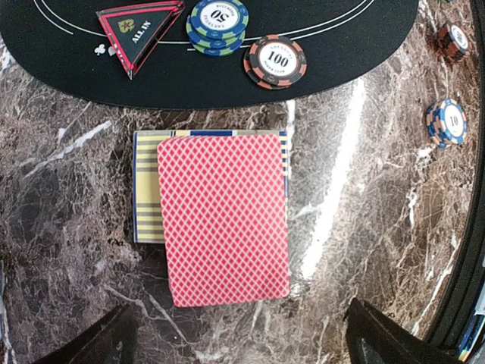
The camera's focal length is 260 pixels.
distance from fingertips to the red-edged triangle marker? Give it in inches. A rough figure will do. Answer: About 8 inches
